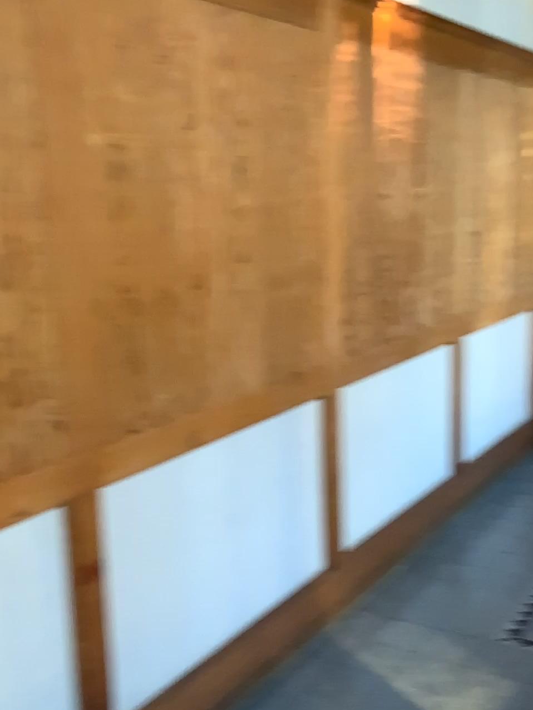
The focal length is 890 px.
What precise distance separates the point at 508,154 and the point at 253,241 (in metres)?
2.51

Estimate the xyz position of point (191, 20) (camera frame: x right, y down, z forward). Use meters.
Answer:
(-0.20, -0.89, 2.38)

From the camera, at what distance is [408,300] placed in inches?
148

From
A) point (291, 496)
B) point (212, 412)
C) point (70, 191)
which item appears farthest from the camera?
point (291, 496)

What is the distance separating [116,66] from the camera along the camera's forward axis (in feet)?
7.02

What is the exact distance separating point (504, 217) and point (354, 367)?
1.82 metres

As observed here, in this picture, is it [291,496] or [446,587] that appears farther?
[446,587]

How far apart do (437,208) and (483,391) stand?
119cm

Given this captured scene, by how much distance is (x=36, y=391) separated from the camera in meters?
1.99

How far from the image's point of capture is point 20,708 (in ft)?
6.73

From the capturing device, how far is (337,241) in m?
3.16

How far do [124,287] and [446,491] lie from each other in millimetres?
2546

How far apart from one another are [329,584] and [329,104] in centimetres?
173

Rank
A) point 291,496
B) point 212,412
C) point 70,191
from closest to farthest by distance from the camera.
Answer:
point 70,191, point 212,412, point 291,496

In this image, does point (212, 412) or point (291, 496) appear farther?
point (291, 496)

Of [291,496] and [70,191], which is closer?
[70,191]

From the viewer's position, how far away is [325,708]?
272 centimetres

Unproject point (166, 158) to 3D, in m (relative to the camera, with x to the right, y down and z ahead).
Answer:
(-0.26, -0.51, 2.33)

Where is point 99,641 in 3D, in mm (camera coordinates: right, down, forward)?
(-420, 724, 2225)

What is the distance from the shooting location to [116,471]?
2262 mm

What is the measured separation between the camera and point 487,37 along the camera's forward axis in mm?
4315

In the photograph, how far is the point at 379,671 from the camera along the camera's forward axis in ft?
9.60

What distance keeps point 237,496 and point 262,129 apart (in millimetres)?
1136
